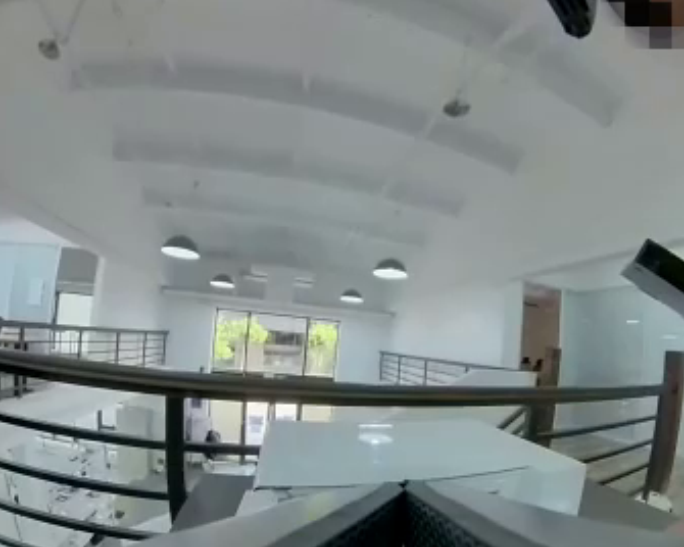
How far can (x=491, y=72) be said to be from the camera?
2499 millimetres

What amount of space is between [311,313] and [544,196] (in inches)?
171.23

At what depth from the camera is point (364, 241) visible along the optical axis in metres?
6.318

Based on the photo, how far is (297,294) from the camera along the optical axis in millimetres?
6001

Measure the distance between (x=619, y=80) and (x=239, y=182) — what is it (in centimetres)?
513.1

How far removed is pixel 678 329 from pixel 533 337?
7.410ft

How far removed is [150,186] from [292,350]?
377.5 cm

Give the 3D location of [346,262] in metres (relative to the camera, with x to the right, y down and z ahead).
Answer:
(0.075, -0.228, 6.251)

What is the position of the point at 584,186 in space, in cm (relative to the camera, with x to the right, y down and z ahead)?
(246.9, -101.8, 262.6)

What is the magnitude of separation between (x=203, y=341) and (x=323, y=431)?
5.803 metres

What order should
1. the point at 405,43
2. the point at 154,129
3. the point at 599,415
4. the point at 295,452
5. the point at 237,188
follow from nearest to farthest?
the point at 295,452, the point at 405,43, the point at 599,415, the point at 154,129, the point at 237,188

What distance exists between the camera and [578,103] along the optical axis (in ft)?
7.471

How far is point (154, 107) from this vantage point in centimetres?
359.1

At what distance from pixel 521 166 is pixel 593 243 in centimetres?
164.0

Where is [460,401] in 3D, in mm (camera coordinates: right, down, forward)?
(438, 478, 1034)

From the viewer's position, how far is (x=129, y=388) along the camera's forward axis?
86.4 cm

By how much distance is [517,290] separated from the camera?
4064mm

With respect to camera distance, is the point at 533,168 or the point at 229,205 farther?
the point at 229,205

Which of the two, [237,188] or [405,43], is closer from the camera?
[405,43]

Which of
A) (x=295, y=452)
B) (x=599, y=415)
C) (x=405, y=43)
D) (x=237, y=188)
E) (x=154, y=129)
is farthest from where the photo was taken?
(x=237, y=188)

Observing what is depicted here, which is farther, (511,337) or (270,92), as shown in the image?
(511,337)

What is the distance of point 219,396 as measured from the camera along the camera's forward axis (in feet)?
3.145

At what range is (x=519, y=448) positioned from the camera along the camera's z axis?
40.8 cm
